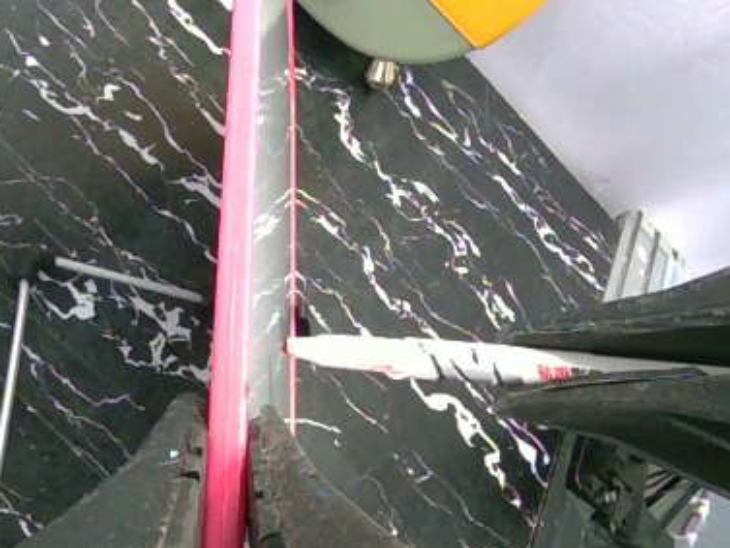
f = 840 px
Q: Which of these two is further from the camera: the spot at <316, 423>, the spot at <59, 456>? Reply in plain English.
A: Probably the spot at <316, 423>.
Q: Depth reading at the spot at <303, 297>? Reply in plain English.
A: It's 52.7 centimeters away.
Q: Tell me the distance from the viewpoint to the spot at <657, 173>. Reply in plain English.
A: Close to 88.4 centimeters.
Q: Tell me which of the spot at <316, 388> and the spot at <552, 506> is more distant from the lens. Reply in plain English.
A: The spot at <552, 506>, by depth.
Q: How far does the spot at <454, 243> lie from the point of view of this shot? Reply in plain English.
A: Depth: 67.0 centimeters.
